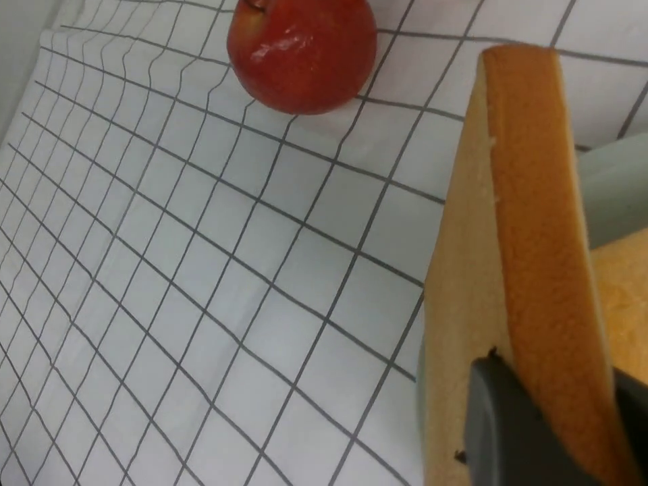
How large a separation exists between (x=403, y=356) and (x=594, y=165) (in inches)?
4.28

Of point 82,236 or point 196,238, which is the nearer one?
point 196,238

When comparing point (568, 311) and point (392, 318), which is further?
point (392, 318)

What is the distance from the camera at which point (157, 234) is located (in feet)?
1.38

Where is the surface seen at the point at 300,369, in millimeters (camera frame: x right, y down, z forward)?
(-12, 64, 310)

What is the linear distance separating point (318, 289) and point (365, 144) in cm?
8.1

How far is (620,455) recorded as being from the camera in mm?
85

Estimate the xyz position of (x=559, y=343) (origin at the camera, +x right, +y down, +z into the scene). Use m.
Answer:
(0.035, 0.015, 0.093)

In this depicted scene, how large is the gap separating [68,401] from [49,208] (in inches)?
7.71

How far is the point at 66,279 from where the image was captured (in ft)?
1.58

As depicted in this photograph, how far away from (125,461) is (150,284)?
11.3 cm

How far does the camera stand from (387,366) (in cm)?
27.4

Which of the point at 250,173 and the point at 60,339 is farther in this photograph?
the point at 60,339

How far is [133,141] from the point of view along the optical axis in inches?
18.94

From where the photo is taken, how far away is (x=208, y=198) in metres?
0.40

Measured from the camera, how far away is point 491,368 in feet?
0.34

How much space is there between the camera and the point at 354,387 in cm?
28.4

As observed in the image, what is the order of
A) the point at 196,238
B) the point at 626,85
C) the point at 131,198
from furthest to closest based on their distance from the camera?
1. the point at 131,198
2. the point at 196,238
3. the point at 626,85

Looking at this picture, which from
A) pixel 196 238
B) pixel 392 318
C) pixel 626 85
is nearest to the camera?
pixel 626 85

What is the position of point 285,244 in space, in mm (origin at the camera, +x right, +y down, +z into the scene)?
(-22, 1, 345)

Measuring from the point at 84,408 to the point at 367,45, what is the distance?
0.30 m

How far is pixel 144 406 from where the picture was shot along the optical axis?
37.3 centimetres

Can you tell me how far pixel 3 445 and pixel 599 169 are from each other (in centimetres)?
45.9
